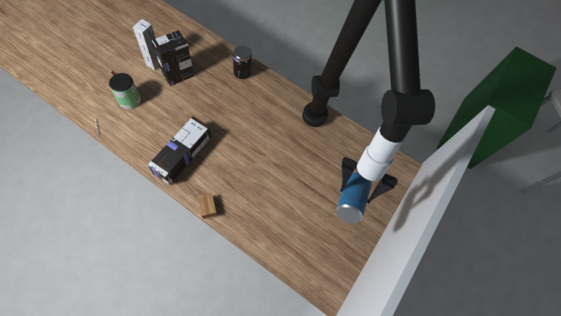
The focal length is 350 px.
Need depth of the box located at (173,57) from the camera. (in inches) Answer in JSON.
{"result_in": 45.3}

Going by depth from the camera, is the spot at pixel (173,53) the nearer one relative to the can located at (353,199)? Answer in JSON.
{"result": false}

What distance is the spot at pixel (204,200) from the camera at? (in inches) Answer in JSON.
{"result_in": 41.6}

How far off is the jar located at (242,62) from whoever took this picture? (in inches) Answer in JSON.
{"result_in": 47.9}

